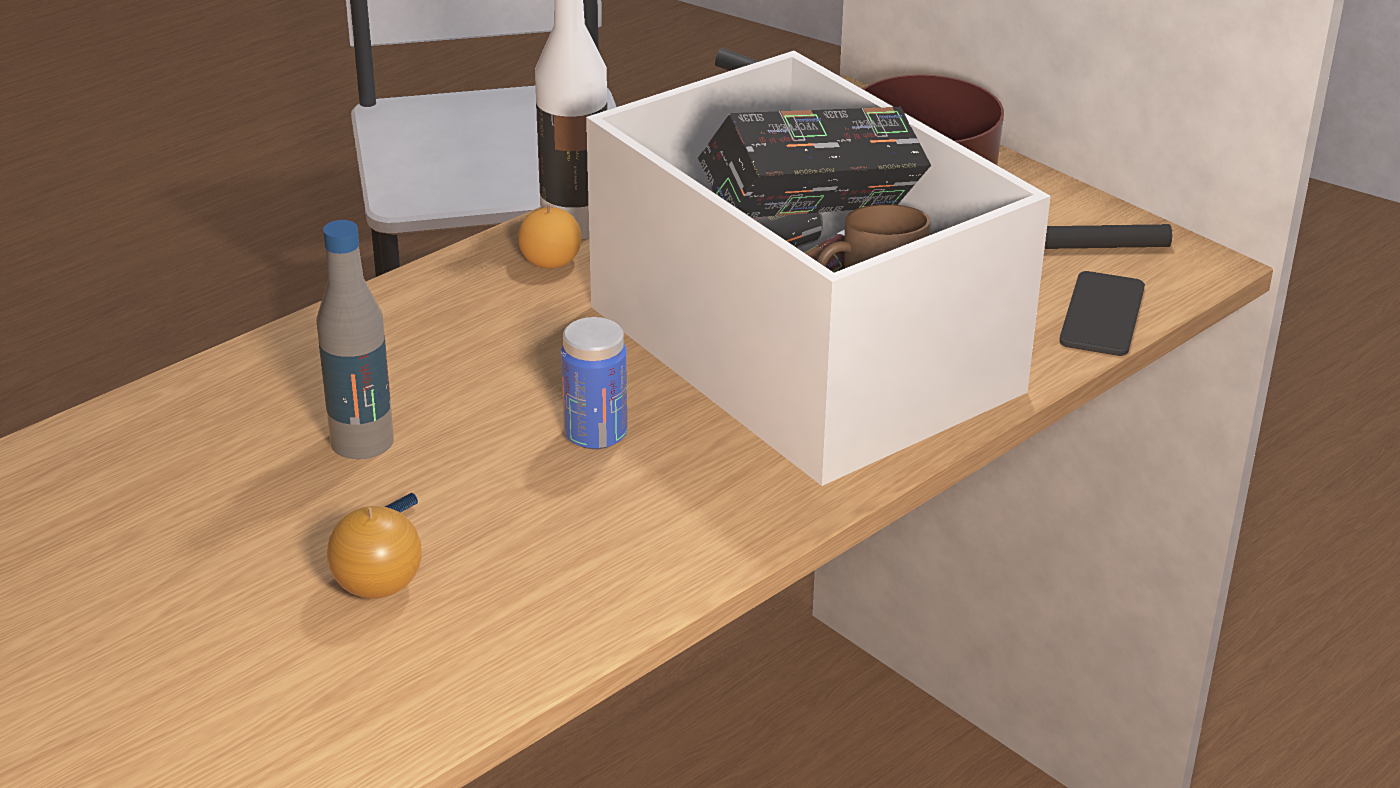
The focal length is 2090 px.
Let me know whether the bottle near 353,352 is farther from the camera than 5 feet. True or false? Answer: true
distance from camera to the jar near 594,383? Answer: approximately 6.3 feet
How much distance separates the camera from pixel 605,94? Answer: approximately 7.3 feet
how far is it pixel 745,408 to the jar near 594,383 Answer: approximately 0.5 feet
If you stretched a string from the bottle near 353,352 straight to the phone near 1102,313, how long would it be? Answer: approximately 2.6 feet
From the camera, how far is the phone near 1102,313? Answer: approximately 7.1 feet
What depth would a depth sensor at the camera report for the box near 813,160? Answer: approximately 6.4 feet
